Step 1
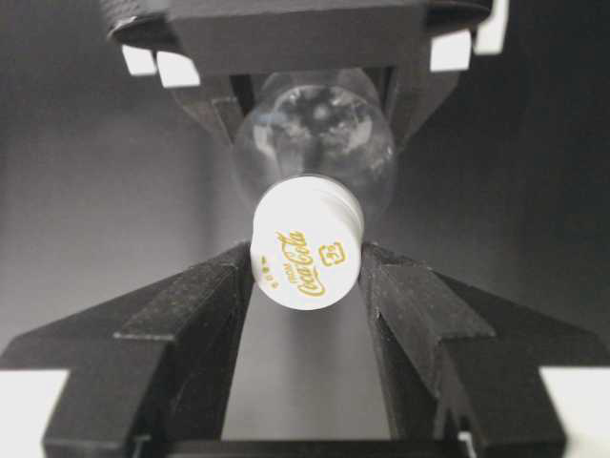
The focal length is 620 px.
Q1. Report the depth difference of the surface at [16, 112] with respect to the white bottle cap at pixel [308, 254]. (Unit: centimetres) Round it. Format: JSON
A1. {"result_cm": 18}

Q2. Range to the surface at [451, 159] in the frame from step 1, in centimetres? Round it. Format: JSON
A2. {"result_cm": 36}

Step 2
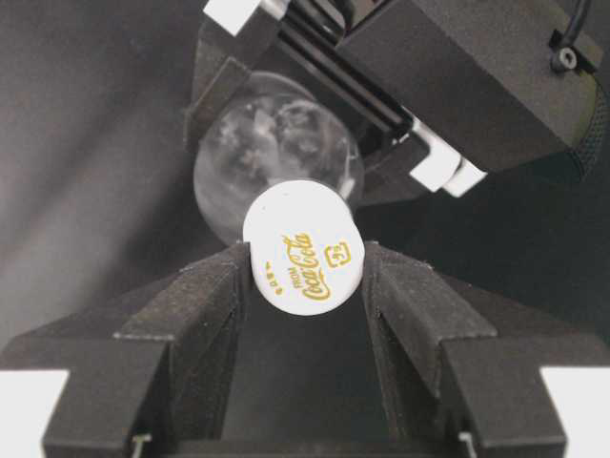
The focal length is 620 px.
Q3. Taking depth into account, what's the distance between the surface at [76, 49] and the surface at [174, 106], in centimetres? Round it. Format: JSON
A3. {"result_cm": 6}

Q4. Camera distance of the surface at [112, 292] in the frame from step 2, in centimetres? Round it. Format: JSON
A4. {"result_cm": 37}

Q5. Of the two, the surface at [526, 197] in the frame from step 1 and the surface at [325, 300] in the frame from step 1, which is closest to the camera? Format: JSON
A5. {"result": "surface at [325, 300] in the frame from step 1"}

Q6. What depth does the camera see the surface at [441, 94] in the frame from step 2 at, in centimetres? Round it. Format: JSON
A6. {"result_cm": 15}

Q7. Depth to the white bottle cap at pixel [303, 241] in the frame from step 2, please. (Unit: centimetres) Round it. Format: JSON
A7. {"result_cm": 17}

